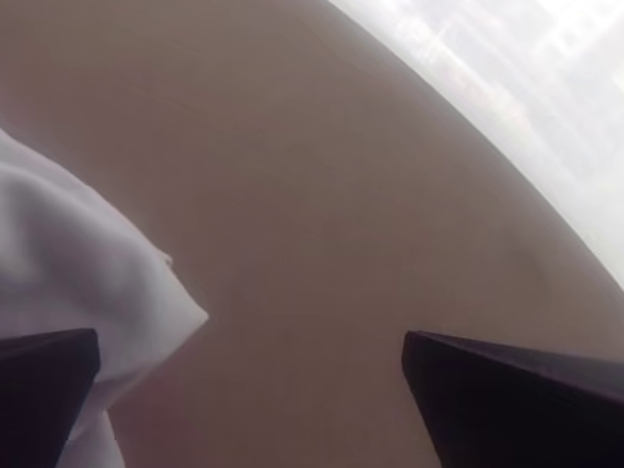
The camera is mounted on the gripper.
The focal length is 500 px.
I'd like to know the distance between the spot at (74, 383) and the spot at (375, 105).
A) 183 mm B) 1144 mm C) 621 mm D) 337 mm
A)
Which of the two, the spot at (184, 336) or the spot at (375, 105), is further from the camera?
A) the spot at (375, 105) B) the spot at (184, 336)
A)
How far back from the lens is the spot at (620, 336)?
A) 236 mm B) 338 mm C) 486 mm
A)
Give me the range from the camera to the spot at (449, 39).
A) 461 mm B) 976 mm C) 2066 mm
A)
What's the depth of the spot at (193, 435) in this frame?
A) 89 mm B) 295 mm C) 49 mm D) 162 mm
D)
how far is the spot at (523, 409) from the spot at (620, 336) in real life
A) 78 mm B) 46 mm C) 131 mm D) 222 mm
D)
